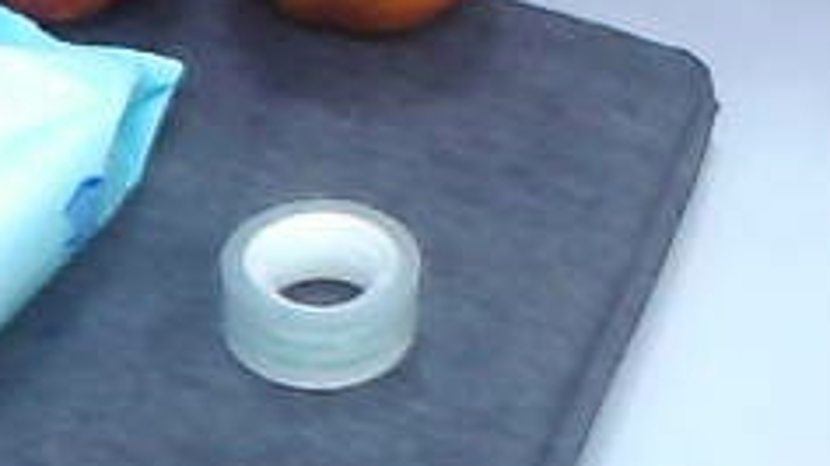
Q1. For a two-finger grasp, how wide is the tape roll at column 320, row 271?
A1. 4.4 cm

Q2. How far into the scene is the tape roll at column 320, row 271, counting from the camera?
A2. 37.4 cm

